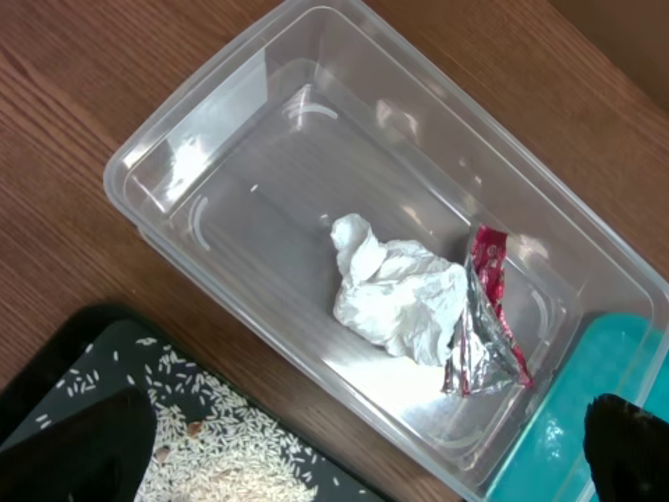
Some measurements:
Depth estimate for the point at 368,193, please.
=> Roughly 36.1cm
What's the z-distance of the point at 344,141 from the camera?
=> Roughly 36.4cm
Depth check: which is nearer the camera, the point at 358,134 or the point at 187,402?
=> The point at 187,402
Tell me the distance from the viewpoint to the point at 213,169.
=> Roughly 33.7cm
